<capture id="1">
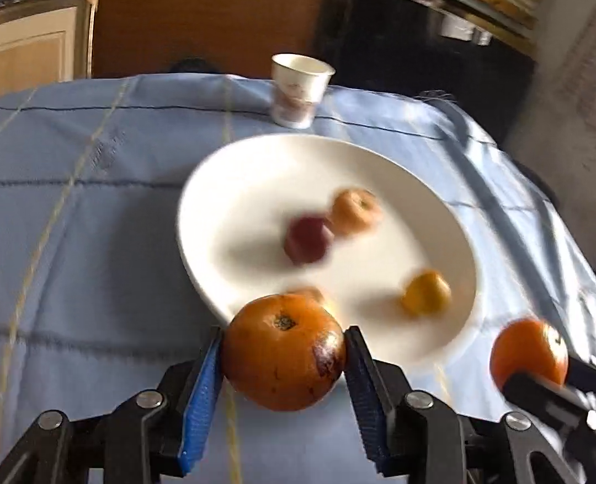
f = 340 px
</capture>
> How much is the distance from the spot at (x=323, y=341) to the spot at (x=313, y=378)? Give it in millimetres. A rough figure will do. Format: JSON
{"estimate_mm": 12}
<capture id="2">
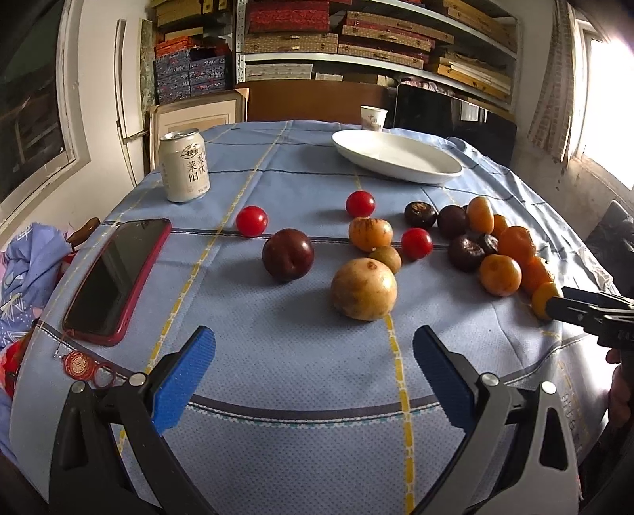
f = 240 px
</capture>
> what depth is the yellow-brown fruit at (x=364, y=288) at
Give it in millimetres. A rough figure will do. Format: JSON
{"estimate_mm": 147}
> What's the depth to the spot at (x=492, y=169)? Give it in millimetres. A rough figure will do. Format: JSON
{"estimate_mm": 515}
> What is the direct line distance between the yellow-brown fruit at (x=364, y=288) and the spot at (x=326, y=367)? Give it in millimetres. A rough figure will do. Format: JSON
{"estimate_mm": 53}
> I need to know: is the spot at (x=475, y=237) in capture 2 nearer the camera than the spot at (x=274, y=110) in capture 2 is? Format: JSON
{"estimate": true}
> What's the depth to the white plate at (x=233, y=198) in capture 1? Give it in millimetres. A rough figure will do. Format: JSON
{"estimate_mm": 284}
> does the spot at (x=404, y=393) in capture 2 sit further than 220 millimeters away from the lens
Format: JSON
{"estimate": false}
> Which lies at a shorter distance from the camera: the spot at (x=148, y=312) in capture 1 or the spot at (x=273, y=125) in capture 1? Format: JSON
{"estimate": "spot at (x=148, y=312) in capture 1"}
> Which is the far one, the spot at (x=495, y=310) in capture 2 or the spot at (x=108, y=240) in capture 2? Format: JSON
{"estimate": "spot at (x=108, y=240) in capture 2"}
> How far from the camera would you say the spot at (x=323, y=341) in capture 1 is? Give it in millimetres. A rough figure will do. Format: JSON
{"estimate_mm": 104}
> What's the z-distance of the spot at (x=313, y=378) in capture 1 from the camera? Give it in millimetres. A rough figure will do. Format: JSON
{"estimate_mm": 98}
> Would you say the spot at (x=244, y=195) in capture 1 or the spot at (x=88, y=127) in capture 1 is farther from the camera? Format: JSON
{"estimate": "spot at (x=88, y=127) in capture 1"}
